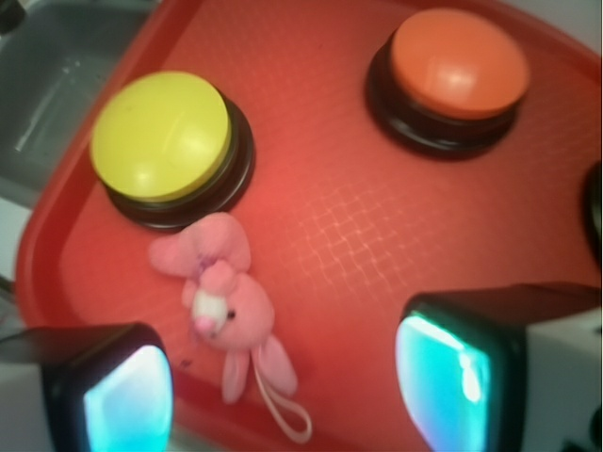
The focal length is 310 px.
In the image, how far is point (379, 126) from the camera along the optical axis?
0.586 ft

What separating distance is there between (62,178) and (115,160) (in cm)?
4.6

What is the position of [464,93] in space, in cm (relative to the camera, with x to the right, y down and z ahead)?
(8.5, -6.6, 14.3)

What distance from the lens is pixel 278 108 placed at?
185mm

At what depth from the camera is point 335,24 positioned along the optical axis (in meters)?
0.20

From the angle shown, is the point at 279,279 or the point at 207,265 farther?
the point at 279,279

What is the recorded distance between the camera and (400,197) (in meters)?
0.17

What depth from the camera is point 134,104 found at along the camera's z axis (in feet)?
0.48

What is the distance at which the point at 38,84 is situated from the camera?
252mm

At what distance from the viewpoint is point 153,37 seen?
18.8 cm

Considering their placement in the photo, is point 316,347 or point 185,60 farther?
point 185,60

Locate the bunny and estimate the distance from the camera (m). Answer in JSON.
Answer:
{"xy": [224, 312], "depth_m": 0.122}

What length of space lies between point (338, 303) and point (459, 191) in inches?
3.55

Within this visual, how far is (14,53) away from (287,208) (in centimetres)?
28.3

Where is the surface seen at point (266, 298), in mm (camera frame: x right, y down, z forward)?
(-9, 30, 136)

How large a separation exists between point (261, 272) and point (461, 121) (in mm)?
125

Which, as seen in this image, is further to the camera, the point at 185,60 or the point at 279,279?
the point at 185,60

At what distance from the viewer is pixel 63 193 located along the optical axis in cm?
16.3
